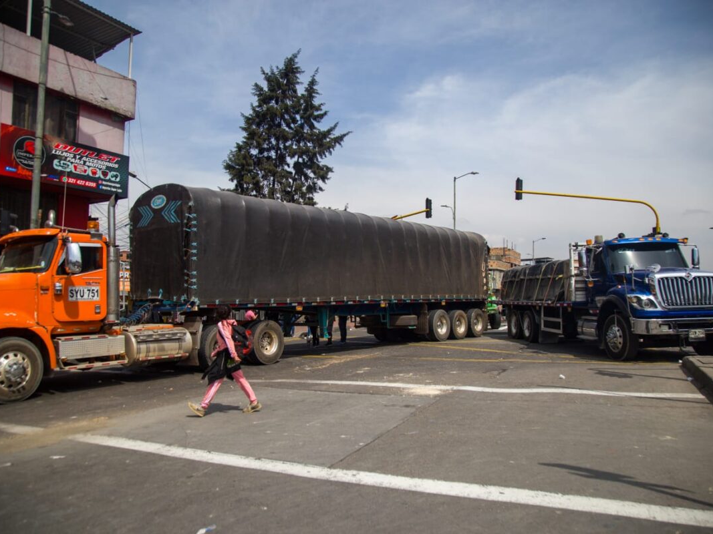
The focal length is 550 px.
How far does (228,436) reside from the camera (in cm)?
649

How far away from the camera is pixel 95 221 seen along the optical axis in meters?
10.5

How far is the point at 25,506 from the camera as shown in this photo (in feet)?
14.3

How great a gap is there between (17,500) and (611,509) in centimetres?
470

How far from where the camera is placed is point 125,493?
462 centimetres

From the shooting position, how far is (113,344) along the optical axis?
998cm

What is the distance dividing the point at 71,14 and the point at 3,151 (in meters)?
6.94

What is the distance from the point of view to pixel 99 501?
444 centimetres

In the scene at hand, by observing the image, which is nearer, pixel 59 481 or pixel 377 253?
pixel 59 481

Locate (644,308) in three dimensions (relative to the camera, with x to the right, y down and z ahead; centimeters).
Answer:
(632, 90, 1214)

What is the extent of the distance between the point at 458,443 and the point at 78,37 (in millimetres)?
22810

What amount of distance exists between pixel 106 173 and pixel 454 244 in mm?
12758

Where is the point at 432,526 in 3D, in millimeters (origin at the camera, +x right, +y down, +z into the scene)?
(526, 1814, 3836)

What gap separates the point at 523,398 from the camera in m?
8.30

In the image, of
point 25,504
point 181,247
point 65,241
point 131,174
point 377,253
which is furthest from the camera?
point 131,174

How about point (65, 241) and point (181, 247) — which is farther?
point (181, 247)

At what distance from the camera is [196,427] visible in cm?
693

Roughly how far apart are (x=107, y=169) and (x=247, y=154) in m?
15.5

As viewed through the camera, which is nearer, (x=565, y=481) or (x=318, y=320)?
(x=565, y=481)

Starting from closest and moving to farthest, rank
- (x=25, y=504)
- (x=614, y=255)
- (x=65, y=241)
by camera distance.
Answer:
(x=25, y=504), (x=65, y=241), (x=614, y=255)

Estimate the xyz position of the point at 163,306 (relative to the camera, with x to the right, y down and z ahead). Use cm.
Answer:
(-424, 87, 1201)

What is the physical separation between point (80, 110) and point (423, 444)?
1898 centimetres

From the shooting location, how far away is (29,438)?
21.4 ft
